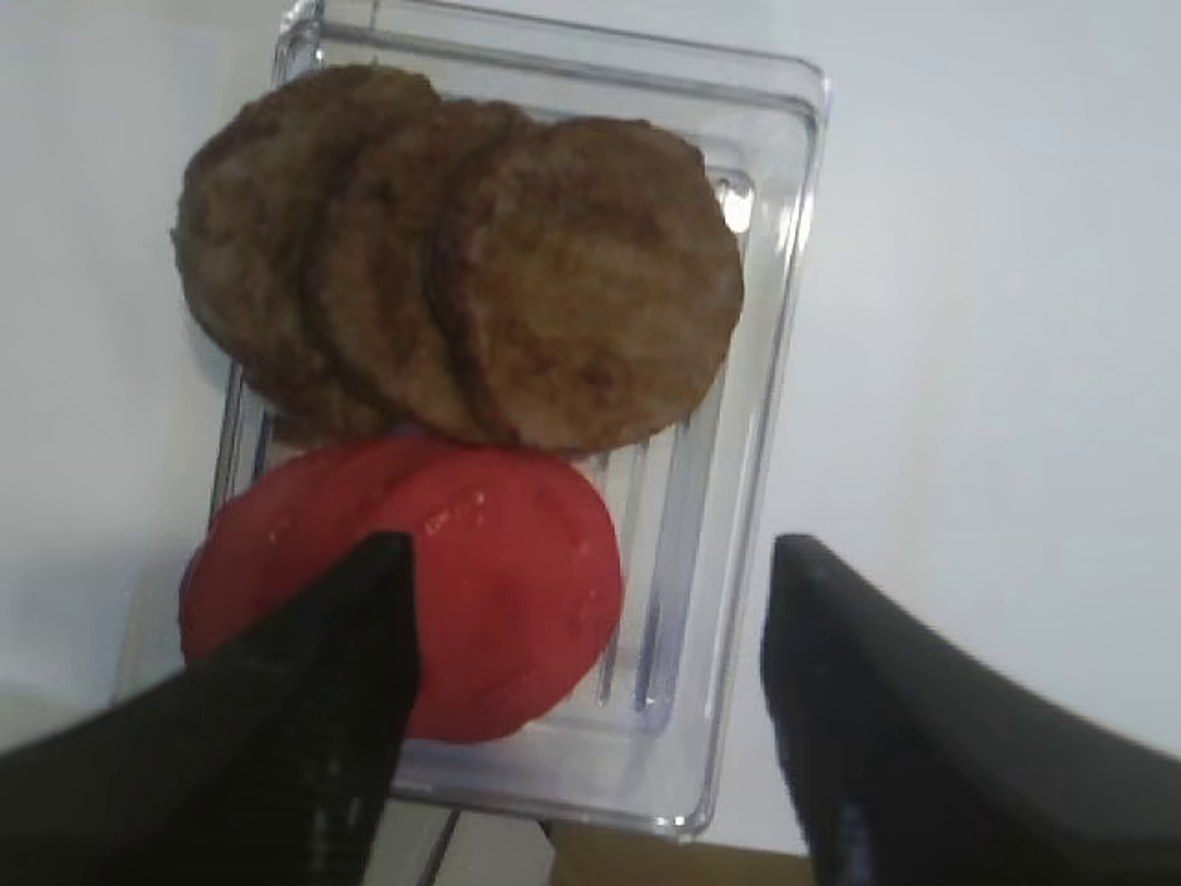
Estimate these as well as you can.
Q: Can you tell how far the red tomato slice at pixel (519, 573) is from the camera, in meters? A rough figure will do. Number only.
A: 0.24
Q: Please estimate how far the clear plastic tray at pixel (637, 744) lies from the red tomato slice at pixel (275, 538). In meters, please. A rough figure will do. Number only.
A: 0.13
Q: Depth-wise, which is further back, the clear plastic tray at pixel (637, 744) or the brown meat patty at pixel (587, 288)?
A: clear plastic tray
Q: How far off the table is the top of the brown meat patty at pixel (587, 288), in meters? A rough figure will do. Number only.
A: 0.06
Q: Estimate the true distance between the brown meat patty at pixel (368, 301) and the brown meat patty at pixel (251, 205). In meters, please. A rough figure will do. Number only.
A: 0.03
